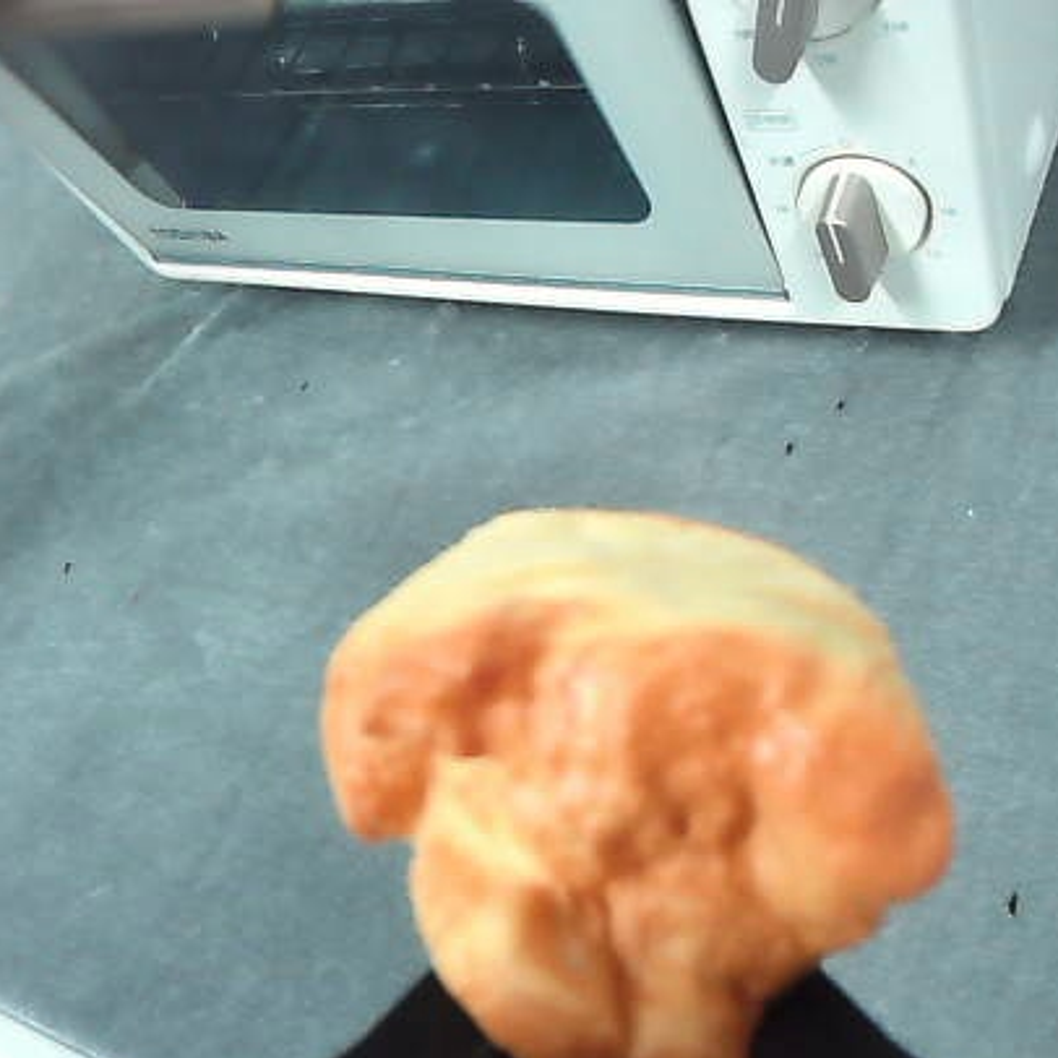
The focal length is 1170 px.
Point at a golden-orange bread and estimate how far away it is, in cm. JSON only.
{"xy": [637, 785], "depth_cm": 8.1}
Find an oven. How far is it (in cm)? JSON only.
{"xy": [910, 134], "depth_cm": 29.4}
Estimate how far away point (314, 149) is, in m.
0.458
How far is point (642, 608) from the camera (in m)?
0.088
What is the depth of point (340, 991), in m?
0.362
